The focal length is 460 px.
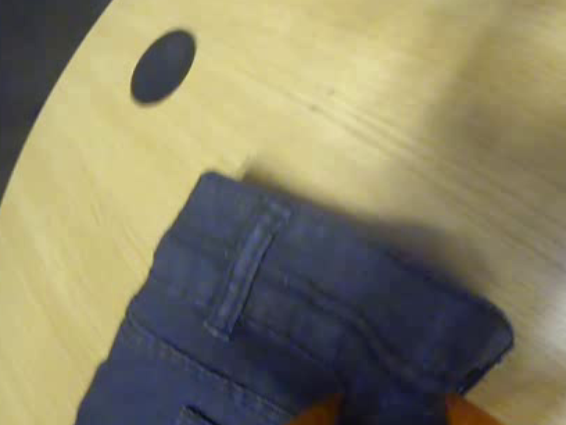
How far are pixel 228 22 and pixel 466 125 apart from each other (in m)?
0.145

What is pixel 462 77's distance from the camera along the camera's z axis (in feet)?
0.461

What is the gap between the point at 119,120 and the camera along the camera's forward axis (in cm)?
24.9

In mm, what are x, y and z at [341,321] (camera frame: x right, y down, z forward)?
(19, 41, 143)

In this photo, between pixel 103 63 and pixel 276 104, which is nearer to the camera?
pixel 276 104

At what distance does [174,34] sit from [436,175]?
0.187m

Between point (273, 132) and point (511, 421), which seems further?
point (273, 132)

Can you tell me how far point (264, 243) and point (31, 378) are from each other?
26.0 centimetres

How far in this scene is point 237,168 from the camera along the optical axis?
0.619ft

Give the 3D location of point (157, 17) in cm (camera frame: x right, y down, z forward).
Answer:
(-8.8, -14.0, 25.6)

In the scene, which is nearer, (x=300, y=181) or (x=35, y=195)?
(x=300, y=181)

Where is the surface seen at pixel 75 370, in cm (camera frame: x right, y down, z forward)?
(-13.5, 10.7, 24.1)

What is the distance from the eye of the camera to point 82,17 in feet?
0.968

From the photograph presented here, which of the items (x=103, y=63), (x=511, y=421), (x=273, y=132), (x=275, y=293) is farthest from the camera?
(x=103, y=63)

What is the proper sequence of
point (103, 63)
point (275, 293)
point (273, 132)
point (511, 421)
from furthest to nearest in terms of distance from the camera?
point (103, 63), point (273, 132), point (275, 293), point (511, 421)

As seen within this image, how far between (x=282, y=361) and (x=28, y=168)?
28.4 cm

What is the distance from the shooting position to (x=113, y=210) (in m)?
0.236

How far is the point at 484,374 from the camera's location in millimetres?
117

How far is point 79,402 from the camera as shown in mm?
237

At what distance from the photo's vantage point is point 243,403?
6.21 inches

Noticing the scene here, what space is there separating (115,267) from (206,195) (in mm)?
83

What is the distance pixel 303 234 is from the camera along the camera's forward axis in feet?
0.512

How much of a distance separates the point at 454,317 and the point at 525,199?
0.155 ft
